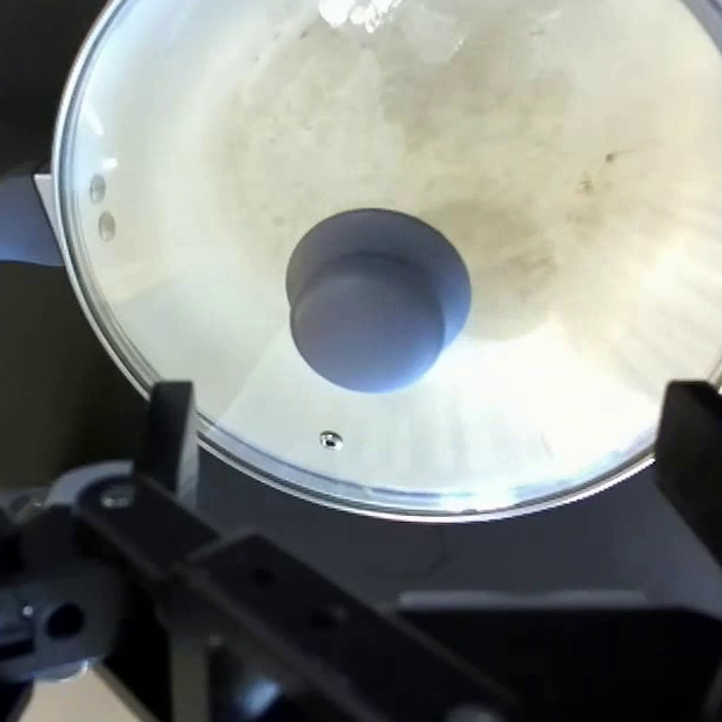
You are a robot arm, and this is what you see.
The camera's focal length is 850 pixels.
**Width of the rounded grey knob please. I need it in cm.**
6.4cm

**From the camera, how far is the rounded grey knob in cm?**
27.6cm

